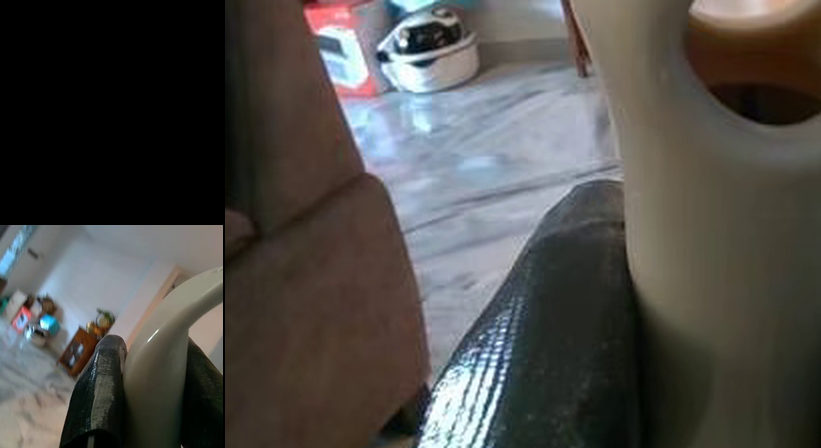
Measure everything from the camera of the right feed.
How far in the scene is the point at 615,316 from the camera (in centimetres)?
7.0

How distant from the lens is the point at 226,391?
1017 mm

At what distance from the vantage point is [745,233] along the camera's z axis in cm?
6.2

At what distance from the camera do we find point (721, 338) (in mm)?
68

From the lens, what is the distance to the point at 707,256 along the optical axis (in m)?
0.064

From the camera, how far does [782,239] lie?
6.2cm

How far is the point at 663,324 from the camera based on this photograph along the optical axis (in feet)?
0.229

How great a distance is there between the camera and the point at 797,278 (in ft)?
0.214
